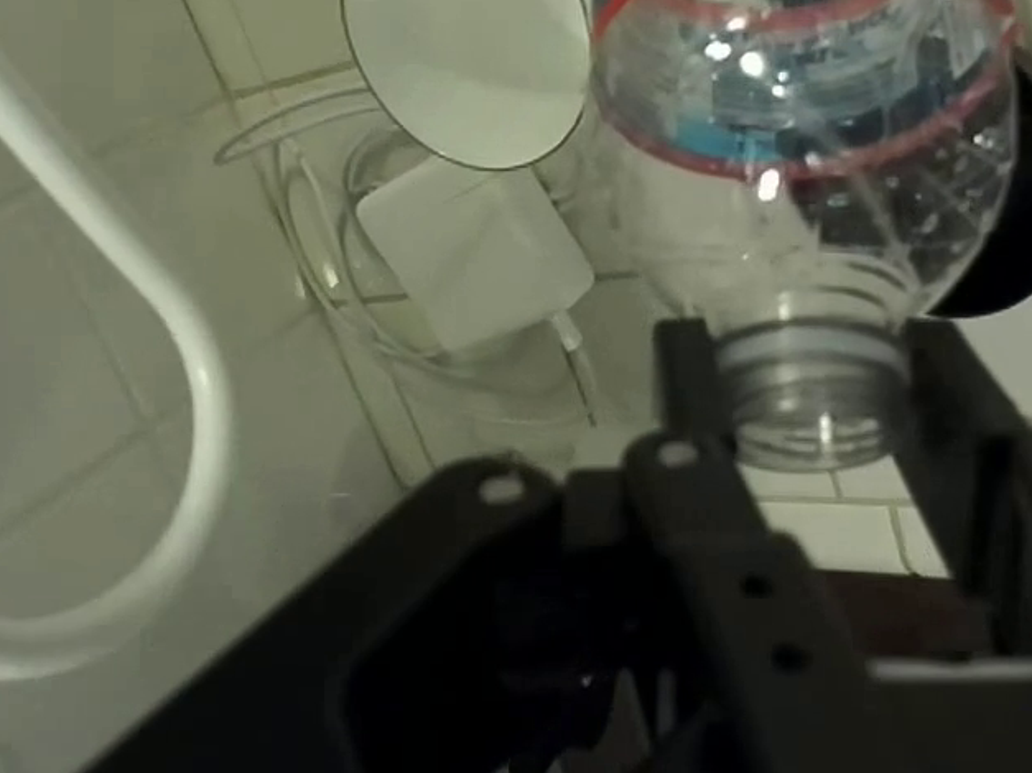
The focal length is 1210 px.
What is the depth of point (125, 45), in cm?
50.4
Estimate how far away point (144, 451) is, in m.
0.50
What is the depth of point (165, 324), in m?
0.51
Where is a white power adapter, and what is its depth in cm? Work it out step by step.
Position in the image: (474, 240)
Opposite edges: (424, 161), (524, 326)
Apparent span = sqrt((524 - 424)^2 + (326 - 161)^2) = 193 px
Actual span ≈ 7.5 cm
Distance = focal length * actual span / apparent span = 1210 * 7.5 / 193 = 47.0 cm
